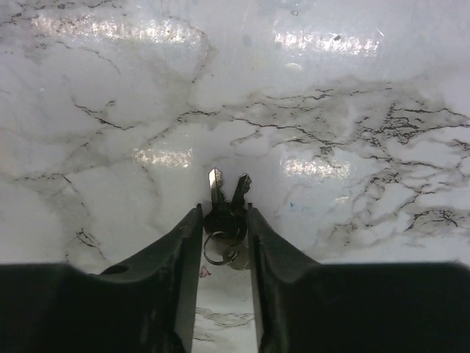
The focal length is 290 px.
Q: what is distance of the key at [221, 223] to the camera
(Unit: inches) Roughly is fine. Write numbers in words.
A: Six inches
